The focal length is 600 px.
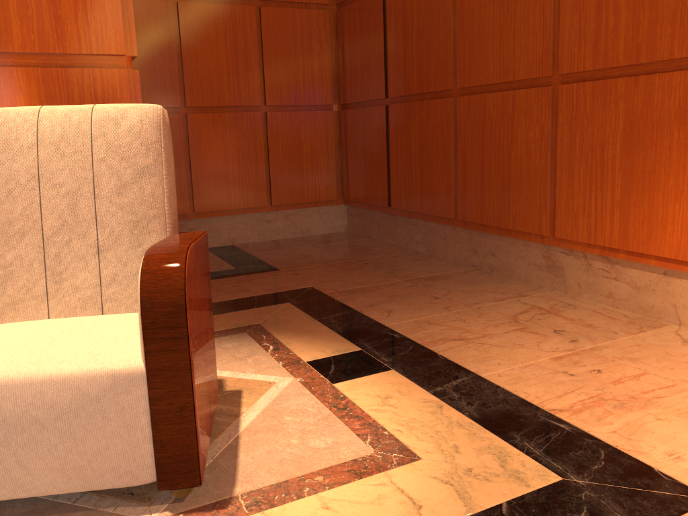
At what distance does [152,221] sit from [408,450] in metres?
0.96

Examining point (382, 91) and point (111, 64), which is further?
point (382, 91)

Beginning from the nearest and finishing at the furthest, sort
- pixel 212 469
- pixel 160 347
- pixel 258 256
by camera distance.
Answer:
pixel 160 347
pixel 212 469
pixel 258 256

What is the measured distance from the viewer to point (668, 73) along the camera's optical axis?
7.80ft

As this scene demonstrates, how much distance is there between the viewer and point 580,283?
2967 millimetres

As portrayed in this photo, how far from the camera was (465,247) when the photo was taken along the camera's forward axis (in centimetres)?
377

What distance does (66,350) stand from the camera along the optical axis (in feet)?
4.60

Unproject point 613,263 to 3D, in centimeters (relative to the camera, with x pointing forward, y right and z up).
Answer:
(277, 126, -13)

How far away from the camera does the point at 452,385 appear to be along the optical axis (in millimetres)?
2008

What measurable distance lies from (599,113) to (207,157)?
2898mm

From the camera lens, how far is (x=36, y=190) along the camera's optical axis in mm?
1663

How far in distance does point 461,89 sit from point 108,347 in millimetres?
2754

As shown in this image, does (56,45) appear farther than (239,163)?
No

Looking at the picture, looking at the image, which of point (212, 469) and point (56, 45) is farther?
point (56, 45)

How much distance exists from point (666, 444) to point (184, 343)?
1288 millimetres

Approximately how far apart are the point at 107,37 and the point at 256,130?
8.36 ft

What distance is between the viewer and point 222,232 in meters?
4.75

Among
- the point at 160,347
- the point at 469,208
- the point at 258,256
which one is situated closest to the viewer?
the point at 160,347

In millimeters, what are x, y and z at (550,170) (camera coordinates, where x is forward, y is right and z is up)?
(3007, 1044, 319)

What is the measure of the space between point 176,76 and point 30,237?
299 cm

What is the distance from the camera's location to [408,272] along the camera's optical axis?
3.64 meters

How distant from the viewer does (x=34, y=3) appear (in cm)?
206

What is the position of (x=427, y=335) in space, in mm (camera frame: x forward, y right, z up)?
(2508, 352, -427)
